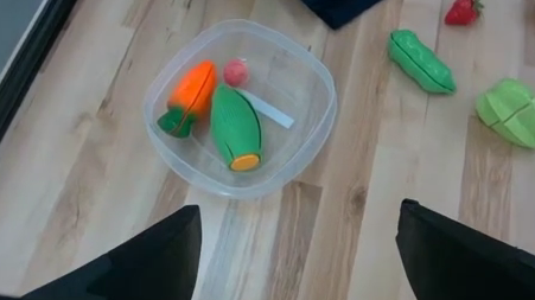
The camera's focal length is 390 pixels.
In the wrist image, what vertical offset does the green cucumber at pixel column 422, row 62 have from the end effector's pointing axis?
0.3 inches up
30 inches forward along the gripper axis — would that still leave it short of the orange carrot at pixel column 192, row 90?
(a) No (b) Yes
(a)
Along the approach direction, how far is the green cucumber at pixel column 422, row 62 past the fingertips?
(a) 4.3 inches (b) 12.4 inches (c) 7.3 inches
(b)
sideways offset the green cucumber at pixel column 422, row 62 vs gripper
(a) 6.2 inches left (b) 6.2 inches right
(b)
